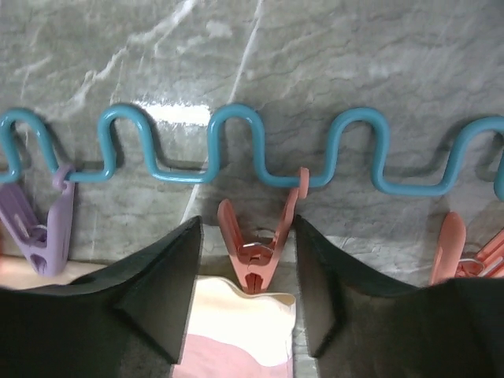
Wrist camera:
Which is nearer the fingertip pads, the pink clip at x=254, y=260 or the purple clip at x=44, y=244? the pink clip
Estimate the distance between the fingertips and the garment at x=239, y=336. 9.4 centimetres
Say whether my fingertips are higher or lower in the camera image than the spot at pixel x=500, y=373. higher
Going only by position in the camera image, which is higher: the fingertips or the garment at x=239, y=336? the fingertips
